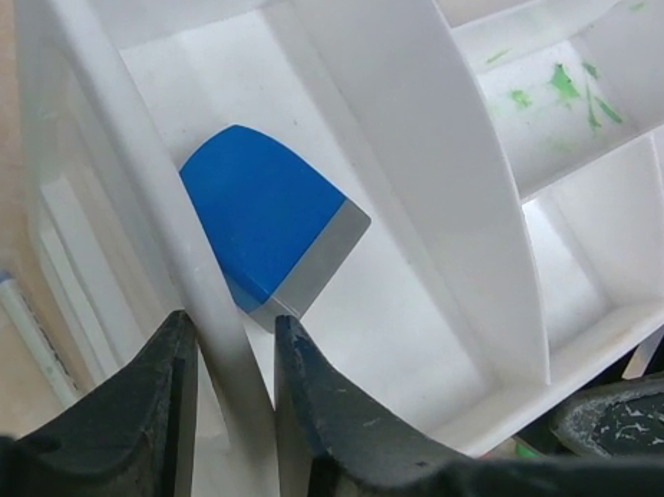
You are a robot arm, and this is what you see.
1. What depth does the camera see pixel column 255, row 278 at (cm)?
Roughly 18 cm from the viewpoint.
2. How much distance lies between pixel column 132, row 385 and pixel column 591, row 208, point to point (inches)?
Around 8 in.
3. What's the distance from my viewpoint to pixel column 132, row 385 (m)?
Depth: 0.09 m.
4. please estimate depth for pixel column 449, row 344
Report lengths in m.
About 0.22 m.
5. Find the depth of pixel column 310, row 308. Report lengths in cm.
I'd estimate 20 cm.
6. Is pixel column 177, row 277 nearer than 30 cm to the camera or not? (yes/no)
Yes.
